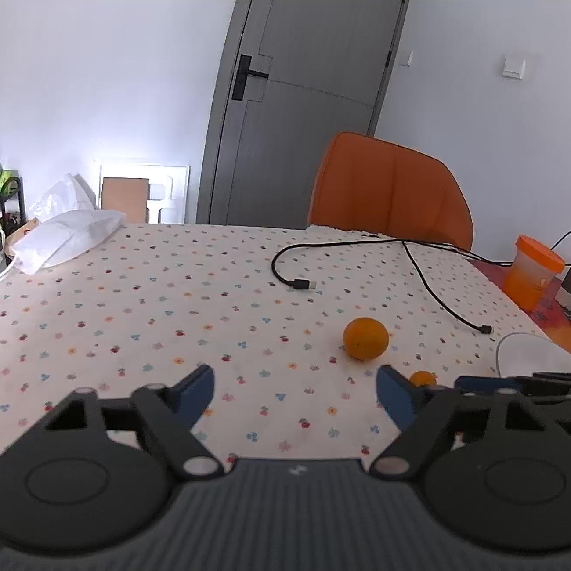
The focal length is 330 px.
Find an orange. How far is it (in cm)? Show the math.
Position in the image: (365, 337)
Endpoints: (344, 343), (388, 334)
Span in the image = sqrt((388 - 344)^2 + (343 - 334)^2) = 45 px
Real span ≈ 3.9 cm
Distance from the camera = focal length * real span / span in the image = 330 * 3.9 / 45 = 28.6 cm
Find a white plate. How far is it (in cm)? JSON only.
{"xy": [521, 353], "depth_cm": 29.6}
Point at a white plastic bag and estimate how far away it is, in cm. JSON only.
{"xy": [65, 197], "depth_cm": 113.1}
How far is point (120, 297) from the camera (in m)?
0.274
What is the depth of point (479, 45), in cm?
87.3
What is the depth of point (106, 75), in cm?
106.1
